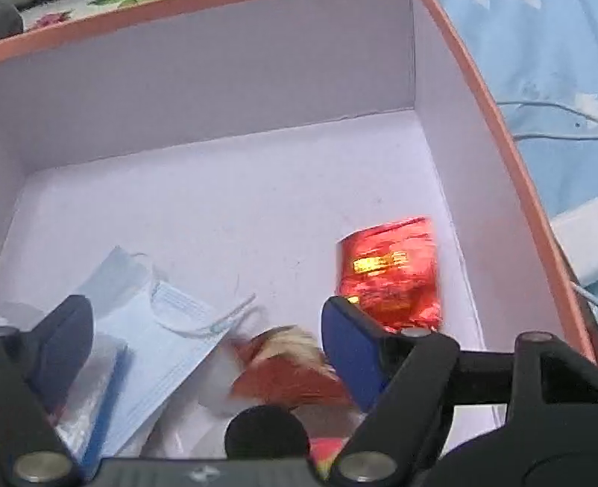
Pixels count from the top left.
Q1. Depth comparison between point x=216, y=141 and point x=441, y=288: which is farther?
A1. point x=216, y=141

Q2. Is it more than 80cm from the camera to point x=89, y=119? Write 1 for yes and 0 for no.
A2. 0

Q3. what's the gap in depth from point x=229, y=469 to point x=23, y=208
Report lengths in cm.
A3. 30.6cm

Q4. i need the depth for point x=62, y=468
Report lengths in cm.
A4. 6.1cm

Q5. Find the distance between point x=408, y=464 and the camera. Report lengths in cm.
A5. 6.9cm

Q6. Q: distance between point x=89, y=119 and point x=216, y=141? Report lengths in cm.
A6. 9.1cm

